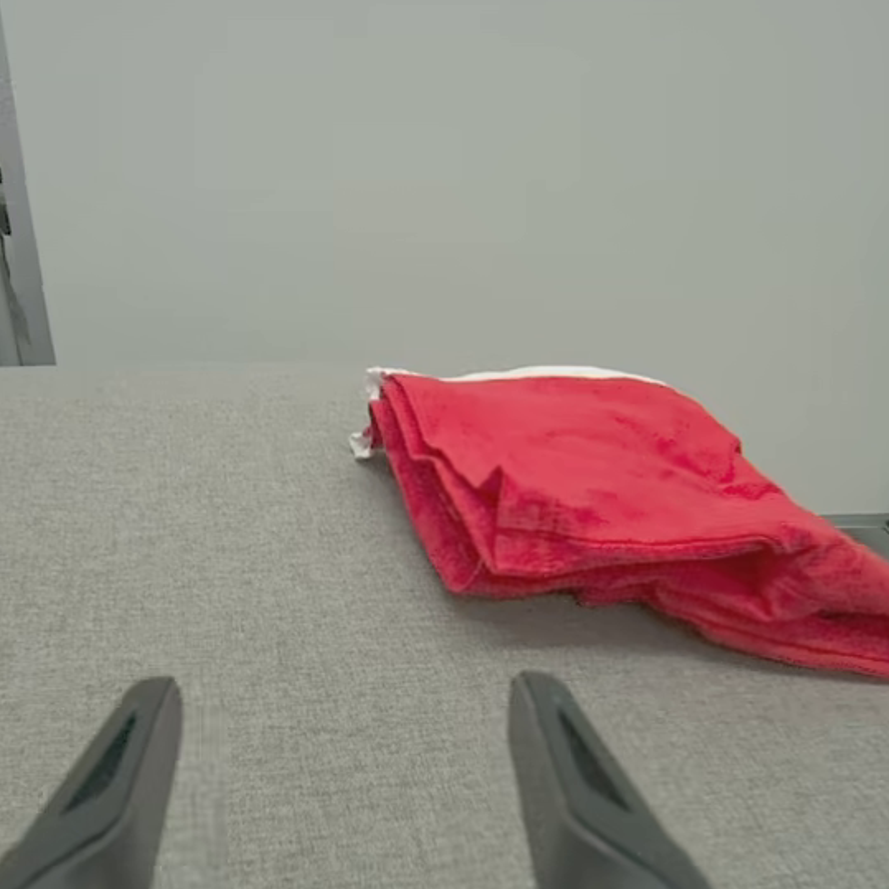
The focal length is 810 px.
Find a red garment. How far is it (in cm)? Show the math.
Pixel: (586, 490)
Endpoints: (385, 450), (874, 554)
Size in pixels = √((874 − 385)² + (554 − 450)²) = 500 px
Actual size ≈ 15.6 cm
Depth = focal length × actual size / size in pixels = 810 × 15.6 / 500 = 25.3 cm
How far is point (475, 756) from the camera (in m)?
0.22
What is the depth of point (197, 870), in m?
0.19
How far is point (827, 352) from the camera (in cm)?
72.4
